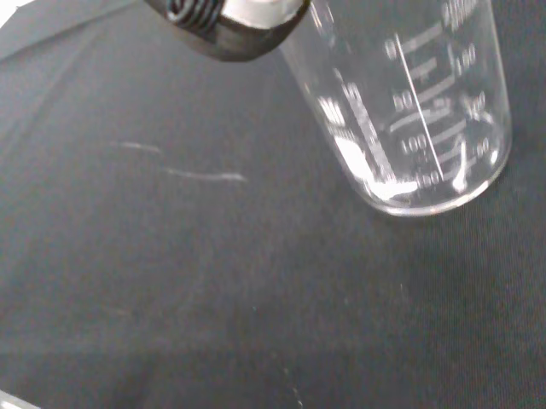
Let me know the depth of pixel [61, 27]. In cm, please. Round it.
roughly 57 centimeters

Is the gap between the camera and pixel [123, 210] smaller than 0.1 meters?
no

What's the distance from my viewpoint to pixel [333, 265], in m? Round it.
roughly 0.20 meters

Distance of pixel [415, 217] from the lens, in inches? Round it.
roughly 8 inches

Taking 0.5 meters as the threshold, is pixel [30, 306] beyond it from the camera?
no

